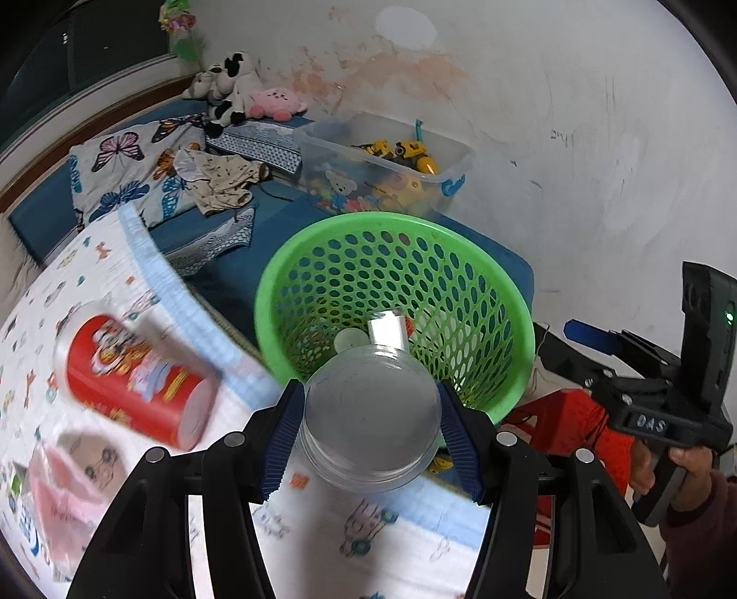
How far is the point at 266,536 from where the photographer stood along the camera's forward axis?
0.138 m

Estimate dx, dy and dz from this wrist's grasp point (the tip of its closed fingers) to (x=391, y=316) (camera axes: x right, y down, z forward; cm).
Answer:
(3.5, -3.0, 29.0)

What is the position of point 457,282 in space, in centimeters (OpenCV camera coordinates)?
(11.6, -4.0, 35.4)

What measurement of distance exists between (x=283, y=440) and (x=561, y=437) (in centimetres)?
52.3

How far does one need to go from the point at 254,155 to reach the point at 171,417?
1.001 meters

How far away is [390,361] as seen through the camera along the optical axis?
113 mm

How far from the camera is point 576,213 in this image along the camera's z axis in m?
0.615

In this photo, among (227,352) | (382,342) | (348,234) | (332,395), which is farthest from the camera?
(382,342)

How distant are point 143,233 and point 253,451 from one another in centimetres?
38.0

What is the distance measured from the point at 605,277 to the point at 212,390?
39.75 inches

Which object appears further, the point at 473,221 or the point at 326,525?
the point at 473,221

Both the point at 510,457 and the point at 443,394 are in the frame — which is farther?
the point at 443,394

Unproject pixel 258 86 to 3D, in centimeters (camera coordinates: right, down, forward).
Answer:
(-43.4, -90.4, 79.4)

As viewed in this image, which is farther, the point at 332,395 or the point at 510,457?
the point at 332,395

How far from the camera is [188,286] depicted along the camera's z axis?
9.75 inches

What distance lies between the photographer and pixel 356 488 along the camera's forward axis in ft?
0.337

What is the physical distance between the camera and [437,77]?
578mm

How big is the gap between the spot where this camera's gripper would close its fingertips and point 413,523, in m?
0.116

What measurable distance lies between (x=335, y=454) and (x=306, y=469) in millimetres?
94

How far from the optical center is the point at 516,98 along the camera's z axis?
506 mm

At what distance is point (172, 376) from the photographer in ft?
0.463

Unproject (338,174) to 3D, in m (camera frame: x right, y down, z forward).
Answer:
(-0.077, -0.362, 0.674)

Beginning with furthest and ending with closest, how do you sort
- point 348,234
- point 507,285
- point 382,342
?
point 382,342 → point 348,234 → point 507,285

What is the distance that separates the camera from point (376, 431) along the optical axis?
0.324ft

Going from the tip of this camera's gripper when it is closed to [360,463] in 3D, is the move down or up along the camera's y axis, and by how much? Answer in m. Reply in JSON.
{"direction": "down", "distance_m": 0.022}

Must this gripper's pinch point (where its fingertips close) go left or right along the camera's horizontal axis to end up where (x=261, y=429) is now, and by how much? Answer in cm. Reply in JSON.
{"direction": "left", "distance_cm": 3.4}

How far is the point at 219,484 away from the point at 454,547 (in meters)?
0.181
